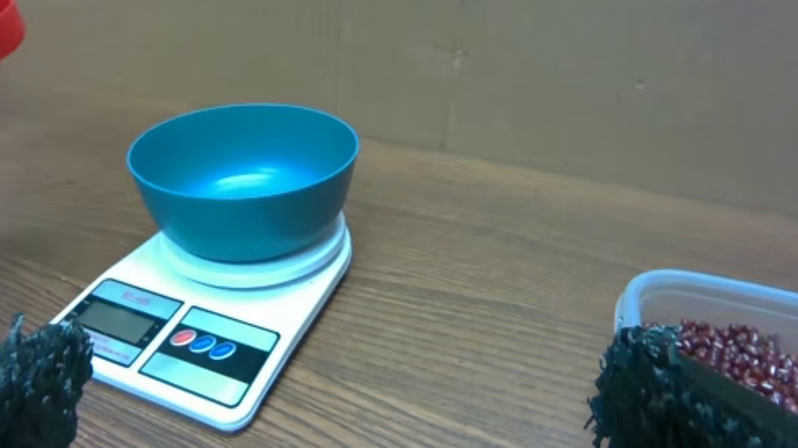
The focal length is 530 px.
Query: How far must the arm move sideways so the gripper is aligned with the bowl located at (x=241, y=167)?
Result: 10.0 centimeters left.
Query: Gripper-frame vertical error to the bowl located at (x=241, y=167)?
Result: 13.2 centimeters down.
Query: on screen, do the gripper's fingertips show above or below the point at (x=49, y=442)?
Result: Above.
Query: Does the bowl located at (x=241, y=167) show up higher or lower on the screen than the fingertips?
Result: Higher.
